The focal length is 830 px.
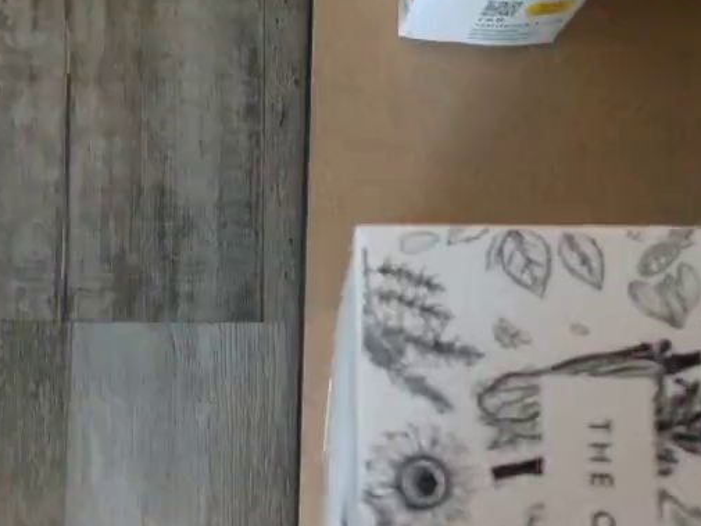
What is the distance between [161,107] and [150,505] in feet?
0.575

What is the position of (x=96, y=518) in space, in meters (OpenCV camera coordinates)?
(-0.107, 0.108, 0.352)

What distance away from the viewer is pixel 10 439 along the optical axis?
353 millimetres

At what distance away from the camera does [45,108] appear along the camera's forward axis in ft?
1.225

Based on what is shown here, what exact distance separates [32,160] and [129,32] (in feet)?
0.239

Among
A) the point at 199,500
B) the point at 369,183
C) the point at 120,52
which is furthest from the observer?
the point at 120,52

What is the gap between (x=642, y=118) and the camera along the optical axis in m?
0.314

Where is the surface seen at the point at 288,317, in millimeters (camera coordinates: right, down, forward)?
(-28, 24, 370)

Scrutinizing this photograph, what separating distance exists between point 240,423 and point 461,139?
155 mm

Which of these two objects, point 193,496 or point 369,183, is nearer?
point 369,183

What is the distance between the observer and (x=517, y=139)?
1.018ft

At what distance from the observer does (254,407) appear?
1.195 ft

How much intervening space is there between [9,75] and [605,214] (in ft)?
0.863

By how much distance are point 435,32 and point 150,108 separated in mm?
143

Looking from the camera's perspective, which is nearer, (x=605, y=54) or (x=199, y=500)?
(x=605, y=54)

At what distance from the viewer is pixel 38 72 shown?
0.375 meters

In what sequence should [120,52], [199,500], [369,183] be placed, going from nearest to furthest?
[369,183], [199,500], [120,52]

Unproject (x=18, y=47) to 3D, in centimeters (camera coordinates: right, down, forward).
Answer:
(-14.9, -9.7, 37.6)

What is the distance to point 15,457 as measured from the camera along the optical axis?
35.2cm

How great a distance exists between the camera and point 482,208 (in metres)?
0.306

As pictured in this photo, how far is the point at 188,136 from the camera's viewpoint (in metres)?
0.377

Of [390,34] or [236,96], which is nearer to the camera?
[390,34]

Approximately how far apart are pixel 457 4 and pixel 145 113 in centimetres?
16.2
